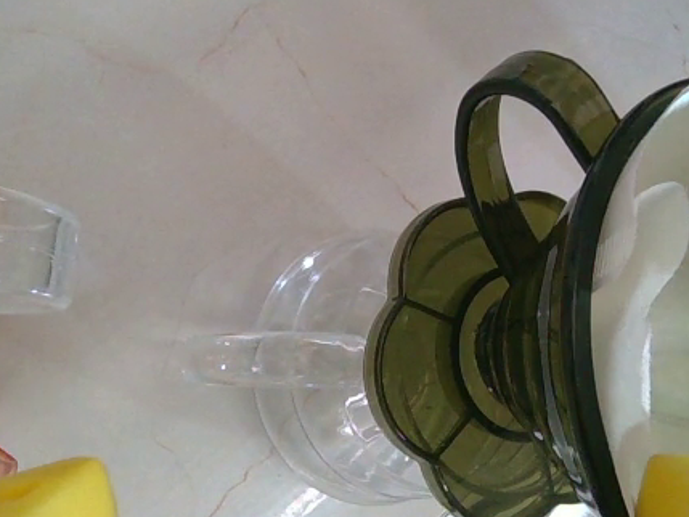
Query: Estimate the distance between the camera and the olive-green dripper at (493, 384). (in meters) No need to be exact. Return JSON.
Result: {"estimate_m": 0.17}
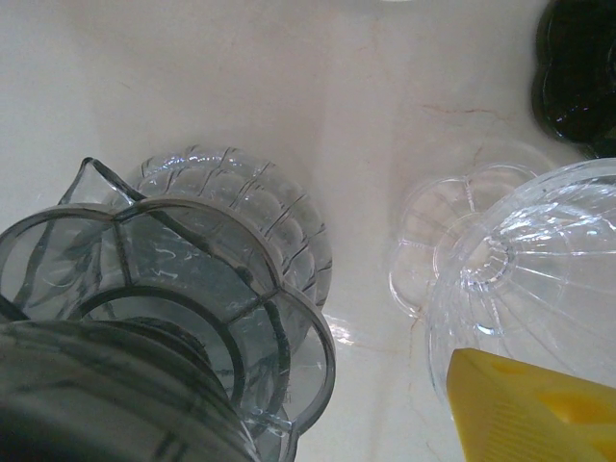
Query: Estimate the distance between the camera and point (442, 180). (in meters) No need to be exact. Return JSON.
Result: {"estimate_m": 0.19}
